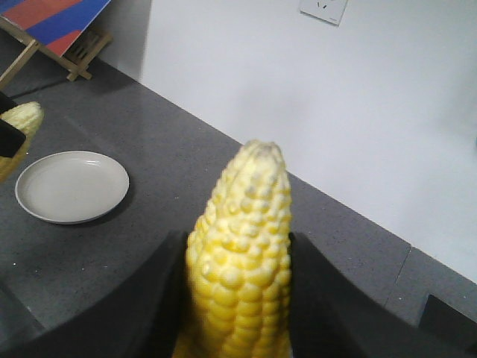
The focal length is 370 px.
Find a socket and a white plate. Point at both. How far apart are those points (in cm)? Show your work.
Socket: at (329, 10), depth ≈ 72.4 cm
White plate: at (68, 186), depth ≈ 73.4 cm
Offset across the image ≈ 61.3 cm
Depth offset = 73.4 − 72.4 = 1.0 cm
Total distance = √(offset across the image² + depth offset²) = √(61.3² + 1.0²) = 61.3 cm
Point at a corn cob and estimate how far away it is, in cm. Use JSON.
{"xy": [25, 117], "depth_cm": 27.6}
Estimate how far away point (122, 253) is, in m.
0.642
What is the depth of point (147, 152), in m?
0.876
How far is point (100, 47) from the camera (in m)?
1.069
